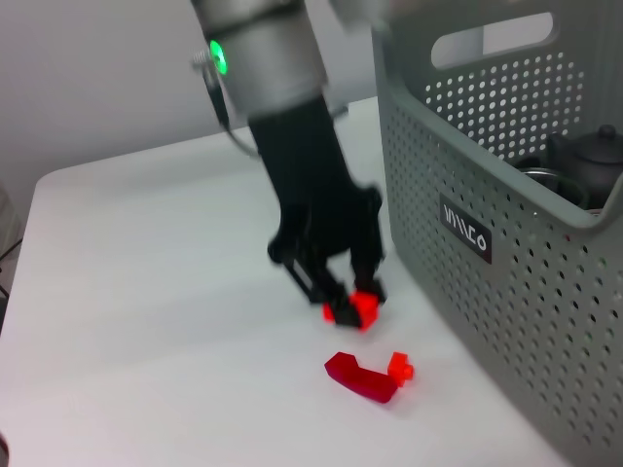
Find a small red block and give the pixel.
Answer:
[366,307]

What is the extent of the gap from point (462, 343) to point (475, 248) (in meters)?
0.105

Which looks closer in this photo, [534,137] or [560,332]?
[560,332]

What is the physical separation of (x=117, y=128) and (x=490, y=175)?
1.955 feet

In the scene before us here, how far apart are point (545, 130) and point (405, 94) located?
0.246 metres

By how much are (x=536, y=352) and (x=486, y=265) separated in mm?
51

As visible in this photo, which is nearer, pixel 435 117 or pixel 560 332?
pixel 560 332

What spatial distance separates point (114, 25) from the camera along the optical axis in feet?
2.284

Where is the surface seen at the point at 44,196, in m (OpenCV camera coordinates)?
(-0.312, -0.046, 0.679)

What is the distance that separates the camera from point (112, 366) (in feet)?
1.423

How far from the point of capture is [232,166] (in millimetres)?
677

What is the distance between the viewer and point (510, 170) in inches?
10.67

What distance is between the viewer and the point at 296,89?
32.4cm

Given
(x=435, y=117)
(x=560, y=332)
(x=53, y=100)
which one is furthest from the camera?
(x=53, y=100)

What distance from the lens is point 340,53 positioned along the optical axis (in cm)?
77.6

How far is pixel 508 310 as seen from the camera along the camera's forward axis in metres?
0.316

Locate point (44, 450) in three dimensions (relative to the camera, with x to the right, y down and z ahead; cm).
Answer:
(-17.4, 13.7, 37.8)

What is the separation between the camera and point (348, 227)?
37.0cm
